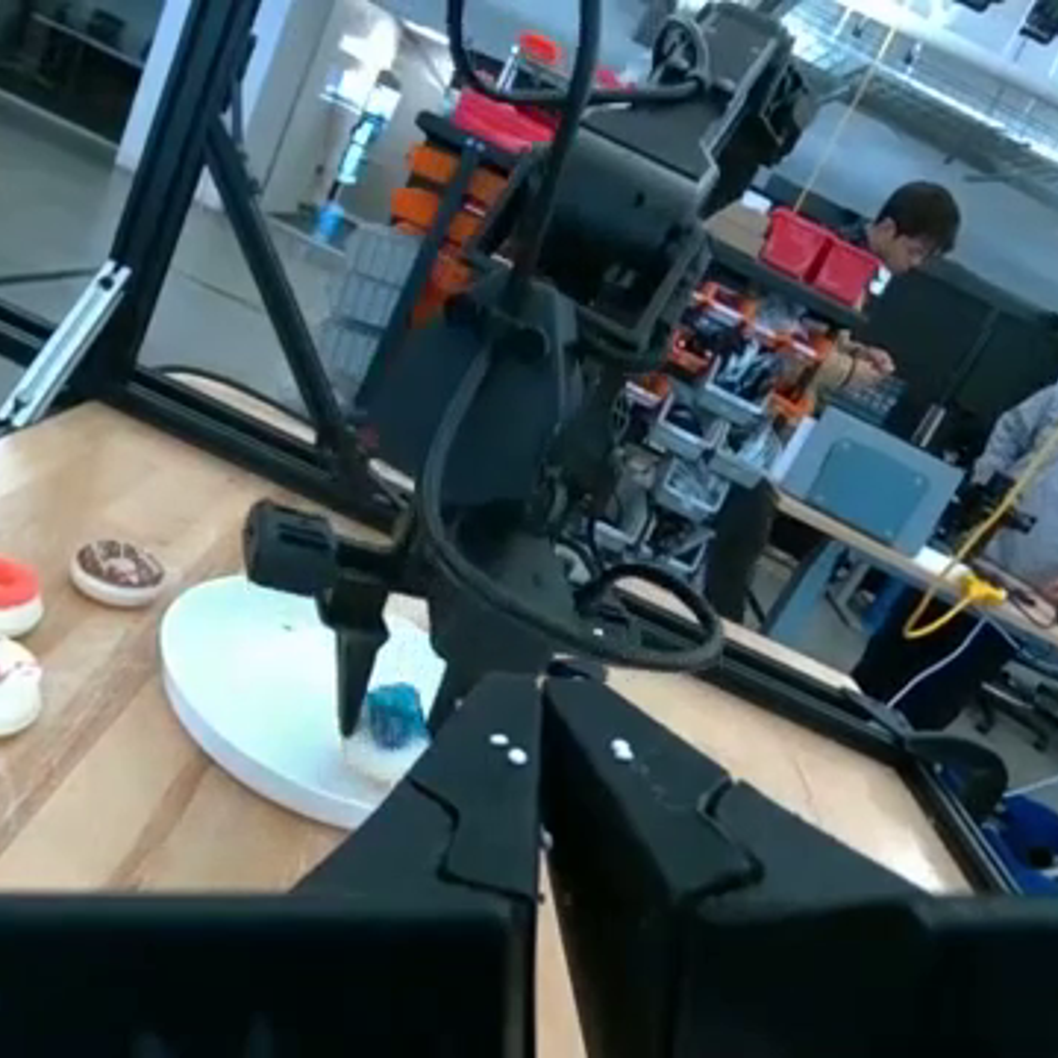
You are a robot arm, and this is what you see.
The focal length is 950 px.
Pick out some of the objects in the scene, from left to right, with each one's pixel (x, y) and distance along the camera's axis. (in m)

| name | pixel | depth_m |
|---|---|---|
| white frosted donut | [116, 574] | 0.507 |
| red plastic bin | [794, 245] | 2.100 |
| red plastic bin | [844, 271] | 2.105 |

